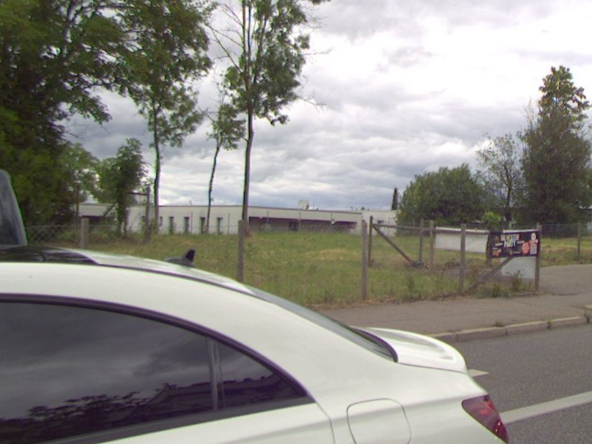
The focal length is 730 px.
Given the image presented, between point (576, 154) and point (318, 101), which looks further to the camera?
point (576, 154)

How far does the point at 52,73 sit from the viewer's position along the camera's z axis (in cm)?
2636

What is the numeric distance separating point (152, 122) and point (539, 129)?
1247 inches

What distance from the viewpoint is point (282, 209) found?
2467 inches

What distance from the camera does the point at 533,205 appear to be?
2264 inches

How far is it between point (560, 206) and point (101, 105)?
42284 mm

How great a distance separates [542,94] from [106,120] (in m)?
48.6

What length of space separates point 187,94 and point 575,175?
34.5m

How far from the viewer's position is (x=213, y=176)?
41.7 meters

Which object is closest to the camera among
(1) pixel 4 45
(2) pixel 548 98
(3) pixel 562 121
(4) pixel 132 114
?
(1) pixel 4 45

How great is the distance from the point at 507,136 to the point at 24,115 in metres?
42.3

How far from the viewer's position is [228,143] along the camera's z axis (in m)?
41.9

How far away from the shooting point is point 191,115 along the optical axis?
39.5 metres

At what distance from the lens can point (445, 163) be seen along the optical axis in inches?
2172

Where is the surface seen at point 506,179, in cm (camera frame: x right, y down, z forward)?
(1763, -337, 5906)

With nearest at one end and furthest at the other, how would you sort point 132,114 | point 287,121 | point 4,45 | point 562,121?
point 4,45 < point 287,121 < point 132,114 < point 562,121

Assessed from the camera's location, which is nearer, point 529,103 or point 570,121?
point 529,103

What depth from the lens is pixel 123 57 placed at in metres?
24.3

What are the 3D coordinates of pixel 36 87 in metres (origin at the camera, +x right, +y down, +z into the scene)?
(-8.69, -4.40, 26.16)

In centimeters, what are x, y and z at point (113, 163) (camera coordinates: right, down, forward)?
(-659, -208, 2800)

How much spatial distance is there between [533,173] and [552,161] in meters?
2.41

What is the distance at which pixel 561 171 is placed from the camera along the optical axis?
189 ft
